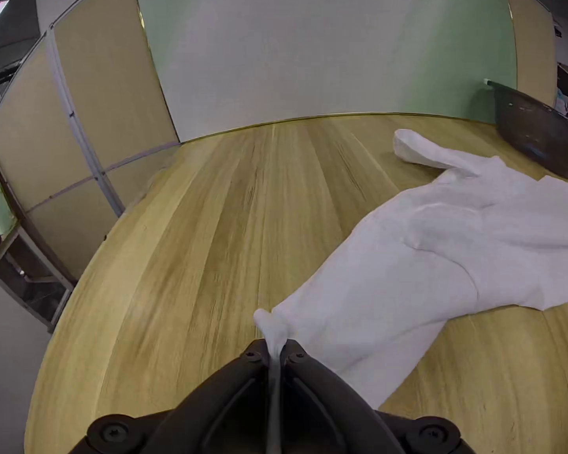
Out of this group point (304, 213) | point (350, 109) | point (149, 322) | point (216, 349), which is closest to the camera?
point (216, 349)

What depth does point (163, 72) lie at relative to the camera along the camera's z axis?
1.519ft

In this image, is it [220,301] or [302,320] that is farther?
[220,301]

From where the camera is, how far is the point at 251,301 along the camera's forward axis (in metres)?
0.174

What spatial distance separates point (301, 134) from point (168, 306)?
424mm

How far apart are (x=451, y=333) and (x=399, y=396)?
0.061 metres

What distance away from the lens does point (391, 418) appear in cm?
5.1

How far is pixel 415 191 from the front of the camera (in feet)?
0.720

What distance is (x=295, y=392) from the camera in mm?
70

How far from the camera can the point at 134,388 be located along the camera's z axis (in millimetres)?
118

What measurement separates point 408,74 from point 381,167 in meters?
0.407

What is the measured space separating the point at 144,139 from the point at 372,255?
723 millimetres

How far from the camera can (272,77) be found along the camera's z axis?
494 mm

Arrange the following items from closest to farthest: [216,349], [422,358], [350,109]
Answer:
[422,358]
[216,349]
[350,109]

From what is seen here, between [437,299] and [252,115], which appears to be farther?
[252,115]

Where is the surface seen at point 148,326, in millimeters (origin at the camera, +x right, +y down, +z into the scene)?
(-122, 89, 164)

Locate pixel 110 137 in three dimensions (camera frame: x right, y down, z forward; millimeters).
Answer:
(-574, -316, 567)

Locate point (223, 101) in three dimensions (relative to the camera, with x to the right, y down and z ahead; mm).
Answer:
(-158, -341, 531)

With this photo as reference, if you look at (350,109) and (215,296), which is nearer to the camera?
(215,296)

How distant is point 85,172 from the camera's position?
63.8cm

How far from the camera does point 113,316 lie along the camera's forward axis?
174 mm

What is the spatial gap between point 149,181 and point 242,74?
1.157 ft

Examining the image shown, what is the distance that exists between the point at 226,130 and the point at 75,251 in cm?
120.9
